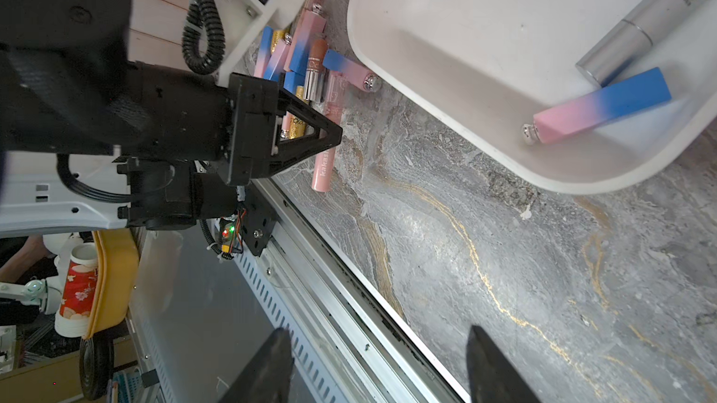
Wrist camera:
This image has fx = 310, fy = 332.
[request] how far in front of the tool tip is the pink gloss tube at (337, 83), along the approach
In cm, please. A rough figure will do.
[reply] around 29 cm
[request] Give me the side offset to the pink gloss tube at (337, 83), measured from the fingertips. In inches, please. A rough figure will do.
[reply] 2 in to the left
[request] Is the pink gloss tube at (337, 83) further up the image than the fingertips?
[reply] yes
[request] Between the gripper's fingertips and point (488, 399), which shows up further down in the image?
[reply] point (488, 399)
